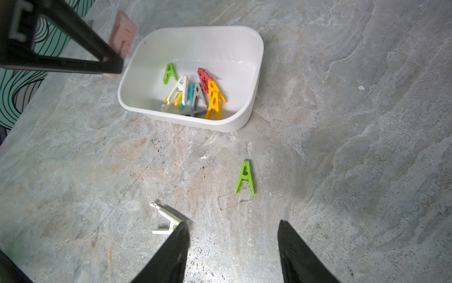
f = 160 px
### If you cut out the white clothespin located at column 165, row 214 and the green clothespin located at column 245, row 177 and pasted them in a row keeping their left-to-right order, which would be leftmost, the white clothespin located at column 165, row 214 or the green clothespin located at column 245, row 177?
The white clothespin.

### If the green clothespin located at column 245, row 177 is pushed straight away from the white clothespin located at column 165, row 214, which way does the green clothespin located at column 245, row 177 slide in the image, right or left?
Right.

